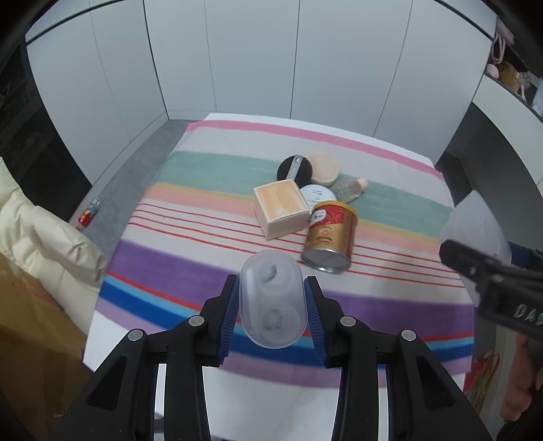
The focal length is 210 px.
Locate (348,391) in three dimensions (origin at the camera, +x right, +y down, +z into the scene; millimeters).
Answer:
(22, 46, 43)

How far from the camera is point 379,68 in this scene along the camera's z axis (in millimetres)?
625

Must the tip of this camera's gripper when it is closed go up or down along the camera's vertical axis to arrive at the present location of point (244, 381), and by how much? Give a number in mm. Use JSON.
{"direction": "down", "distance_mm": 120}

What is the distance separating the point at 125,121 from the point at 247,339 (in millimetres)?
1311

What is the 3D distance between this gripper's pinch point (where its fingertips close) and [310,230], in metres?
0.107

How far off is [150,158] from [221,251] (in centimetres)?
109.2

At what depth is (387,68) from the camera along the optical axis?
23.97 inches

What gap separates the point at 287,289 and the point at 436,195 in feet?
1.265

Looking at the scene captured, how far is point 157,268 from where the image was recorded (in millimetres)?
229

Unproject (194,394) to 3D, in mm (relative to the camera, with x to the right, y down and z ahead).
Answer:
(-21, 46, 41)

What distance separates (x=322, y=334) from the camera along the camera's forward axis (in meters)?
0.072

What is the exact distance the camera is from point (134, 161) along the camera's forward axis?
1009 mm

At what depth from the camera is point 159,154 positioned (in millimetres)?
1031

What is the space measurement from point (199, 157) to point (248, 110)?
92.9cm

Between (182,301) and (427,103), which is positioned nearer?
(182,301)

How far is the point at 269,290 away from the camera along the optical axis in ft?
0.382

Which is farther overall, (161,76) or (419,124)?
(161,76)

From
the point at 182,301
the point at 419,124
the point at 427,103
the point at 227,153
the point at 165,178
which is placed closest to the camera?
the point at 182,301

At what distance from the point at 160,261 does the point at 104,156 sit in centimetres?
109.1

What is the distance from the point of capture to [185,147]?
349mm

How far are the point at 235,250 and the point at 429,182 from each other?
1.300 feet

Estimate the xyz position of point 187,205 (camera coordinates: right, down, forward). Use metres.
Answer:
(-0.117, -0.034, 0.278)

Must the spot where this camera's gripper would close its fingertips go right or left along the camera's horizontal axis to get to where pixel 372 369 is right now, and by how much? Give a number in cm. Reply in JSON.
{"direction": "right", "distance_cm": 3.2}

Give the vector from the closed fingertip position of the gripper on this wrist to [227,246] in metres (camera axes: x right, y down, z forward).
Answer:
(-0.051, -0.015, 0.118)

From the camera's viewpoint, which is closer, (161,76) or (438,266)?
(438,266)

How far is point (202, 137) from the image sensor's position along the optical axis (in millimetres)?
365

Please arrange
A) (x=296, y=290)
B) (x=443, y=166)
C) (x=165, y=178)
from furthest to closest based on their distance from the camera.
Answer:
(x=443, y=166), (x=165, y=178), (x=296, y=290)
